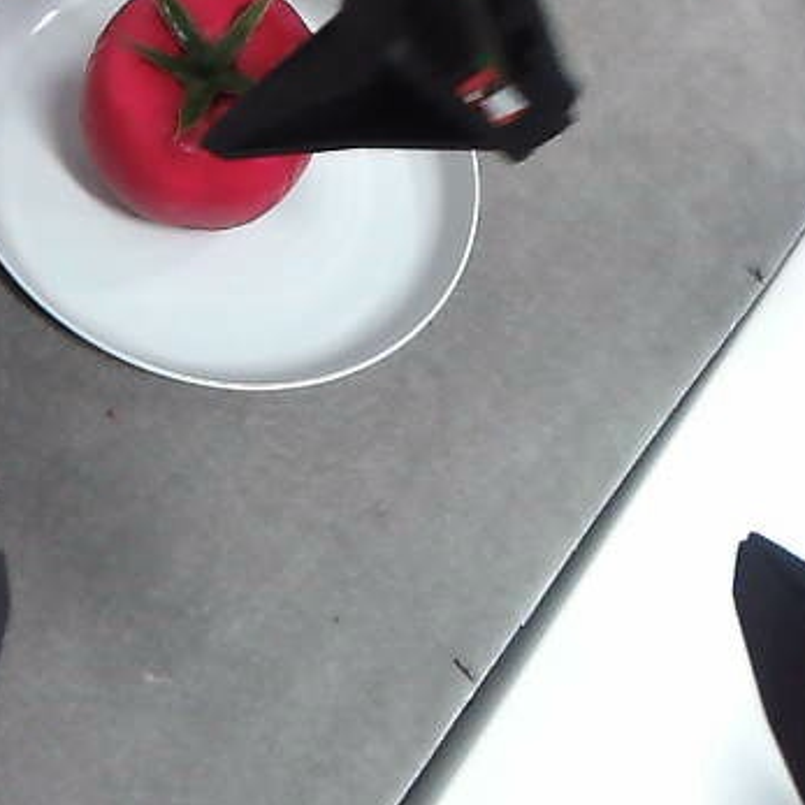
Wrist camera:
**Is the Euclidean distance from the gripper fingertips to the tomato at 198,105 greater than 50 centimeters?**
No.

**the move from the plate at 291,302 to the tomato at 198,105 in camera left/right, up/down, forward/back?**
Left by 2.6 centimeters, up by 6.2 centimeters and back by 4.0 centimeters.

